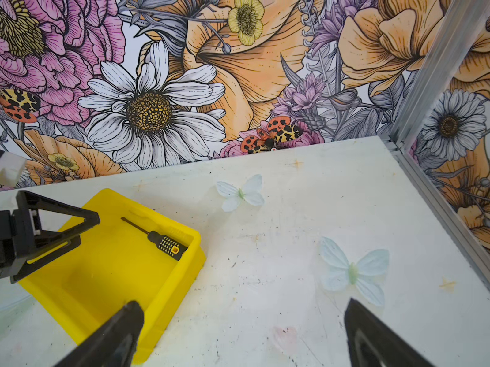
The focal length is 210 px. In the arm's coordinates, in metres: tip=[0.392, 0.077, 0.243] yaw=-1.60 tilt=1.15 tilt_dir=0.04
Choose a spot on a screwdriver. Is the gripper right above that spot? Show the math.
Screwdriver: at (171, 247)
Spot straight below the gripper: (266, 349)
Gap right in the picture ~ -0.150 m
Gap up in the picture ~ 0.133 m
Picture right, in the arm's axes = (cos(yaw), sin(yaw)) = (cos(-1.60), sin(-1.60)) = (-0.029, -1.000)
Picture up, in the arm's axes = (-sin(yaw), cos(yaw)) = (1.000, -0.029)
Move = gap right * picture right + gap up * picture up = -0.150 * (-0.029, -1.000) + 0.133 * (1.000, -0.029) = (0.137, 0.146) m
Target = tip + move = (0.392, 0.077) + (0.137, 0.146) = (0.529, 0.223) m
Length of the move = sqrt(0.137**2 + 0.146**2) = 0.200 m
Lined up (within 0.02 m)? 0.200 >= 0.02, so no
